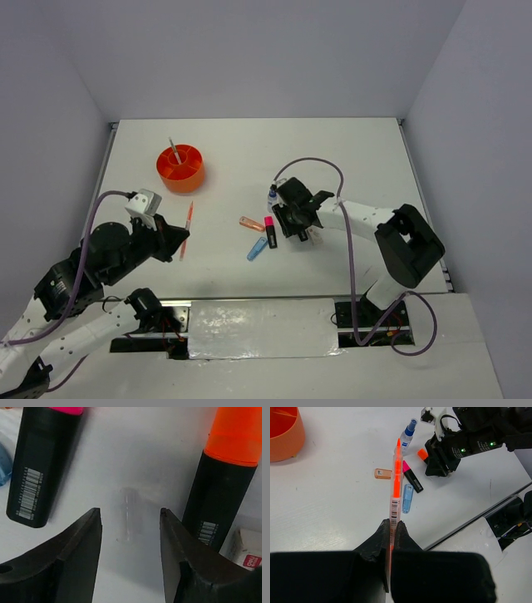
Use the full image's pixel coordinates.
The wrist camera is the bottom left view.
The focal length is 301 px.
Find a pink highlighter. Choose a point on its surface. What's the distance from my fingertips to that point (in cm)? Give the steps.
Where the fingertips would meet: pixel (129, 515), depth ≈ 14.9 cm
Pink highlighter: pixel (51, 426), depth ≈ 14.0 cm
Forward = object depth - fingertip depth = 14.0 - 14.9 = -0.9 cm
Right of the fingertips ≈ -3.6 cm
Down from the fingertips ≈ -4.3 cm
Total distance = √(forward² + right² + down²) = √((-0.9)² + (-3.6)² + (-4.3)²) = 5.7 cm
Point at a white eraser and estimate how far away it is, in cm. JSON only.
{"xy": [260, 546], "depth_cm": 16.1}
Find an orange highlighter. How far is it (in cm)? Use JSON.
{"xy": [230, 465], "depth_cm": 14.1}
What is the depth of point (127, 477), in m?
0.16
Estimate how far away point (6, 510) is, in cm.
17.0
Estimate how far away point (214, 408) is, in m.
0.15
